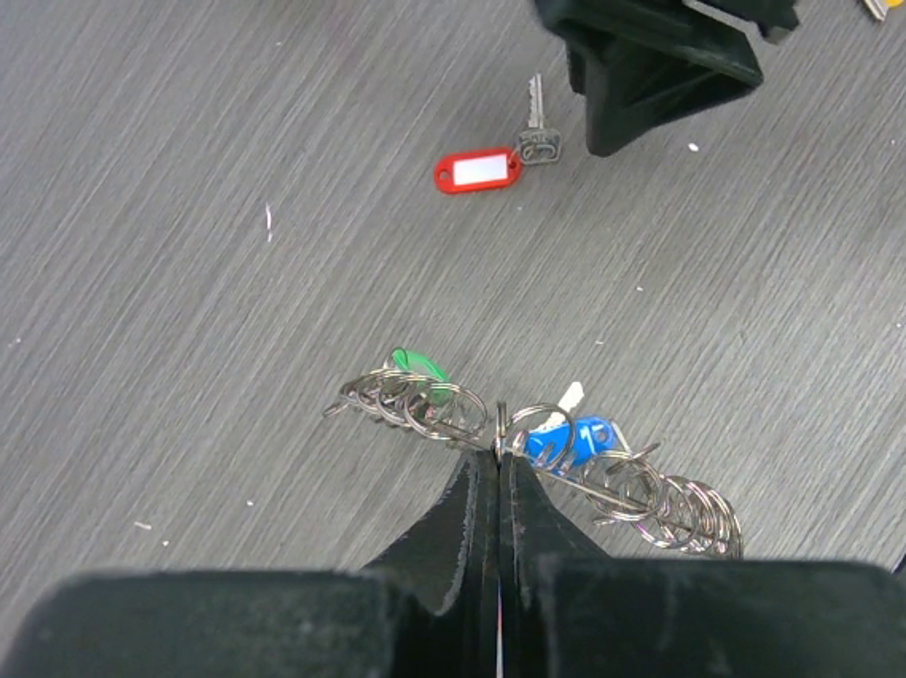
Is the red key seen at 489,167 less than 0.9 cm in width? no
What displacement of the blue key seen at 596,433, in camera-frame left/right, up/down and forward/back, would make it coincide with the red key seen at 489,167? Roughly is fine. left: 5 cm / up: 14 cm / forward: 2 cm
